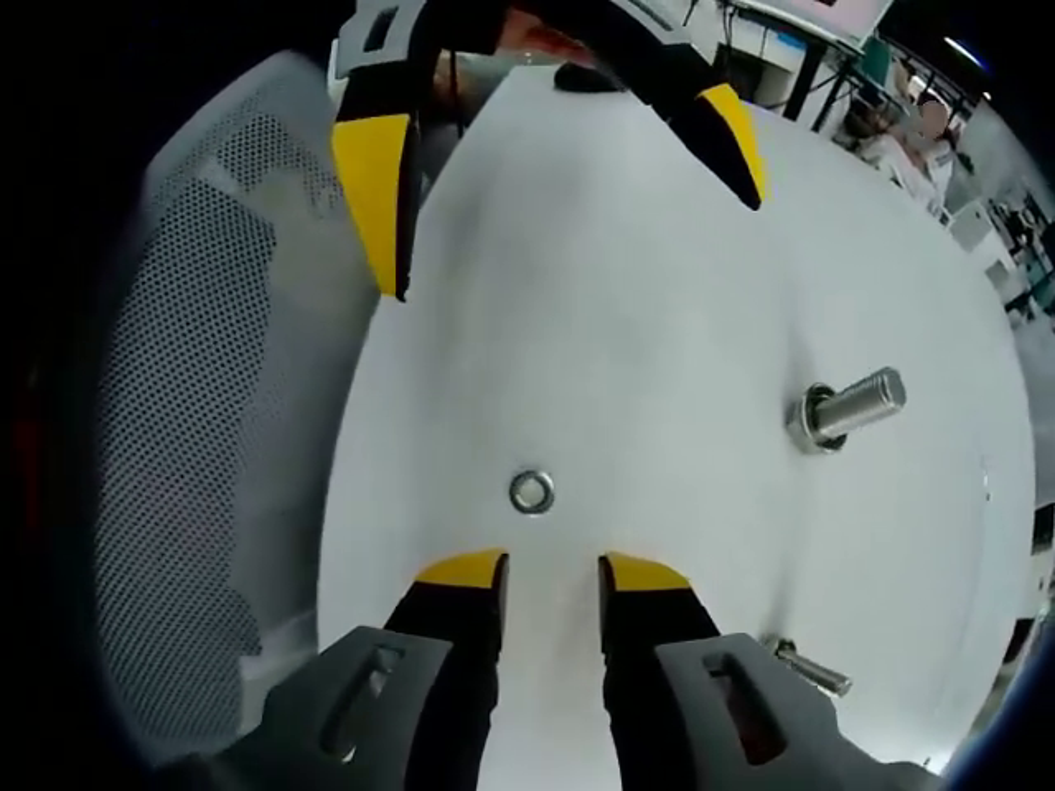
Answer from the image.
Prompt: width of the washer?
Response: 0.8 inches.

